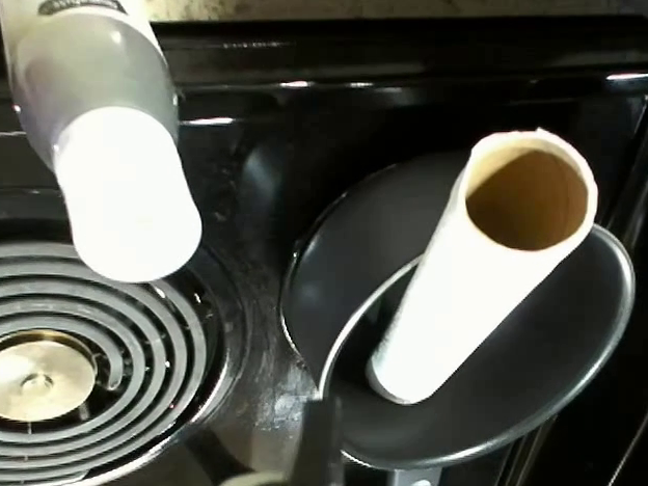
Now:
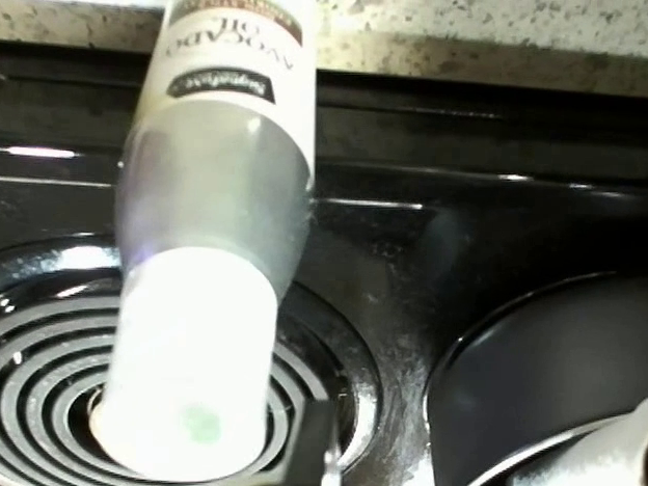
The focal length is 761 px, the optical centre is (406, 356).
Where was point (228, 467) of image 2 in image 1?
[172, 260]
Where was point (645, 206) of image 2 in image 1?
[423, 97]
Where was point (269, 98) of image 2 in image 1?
[121, 10]
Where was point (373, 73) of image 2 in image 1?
[178, 21]
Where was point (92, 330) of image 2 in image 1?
out of view
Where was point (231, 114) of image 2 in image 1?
[97, 21]
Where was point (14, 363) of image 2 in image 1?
out of view
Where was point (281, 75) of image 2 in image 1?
out of view
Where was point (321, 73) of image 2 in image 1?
hidden
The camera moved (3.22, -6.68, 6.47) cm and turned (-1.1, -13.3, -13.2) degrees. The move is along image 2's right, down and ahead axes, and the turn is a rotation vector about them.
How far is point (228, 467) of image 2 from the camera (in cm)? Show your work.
Same point in image 1: (172, 260)
Lens distortion: small
With the camera's turn undone = (172, 260) rotated by (1.1, 13.3, 13.2) degrees = (382, 220)
Shift in y = 220 - 467 = -247 px
Pixels from centre = 220 - 356 = -136 px
Depth = (focal length * move down - pixels from centre * move ahead) / shift = (761 * (-6.68) - (-136) * 6.47) / (-247) = (-5083.48 - (-879.92)) / (-247) = -4203.56 / (-247) = 17.0 cm
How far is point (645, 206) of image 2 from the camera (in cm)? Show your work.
Same point in image 1: (423, 97)
Lens distortion: small
With the camera's turn undone = (423, 97) rotated by (1.1, 13.3, 13.2) degrees = (668, 102)
Shift in y = 102 - 206 = -104 px
Pixels from centre = 102 - 356 = -254 px
Depth = (focal length * move down - pixels from centre * move ahead) / shift = (761 * (-6.68) - (-254) * 6.47) / (-104) = (-5083.48 - (-1643.38)) / (-104) = -3440.1 / (-104) = 33.1 cm
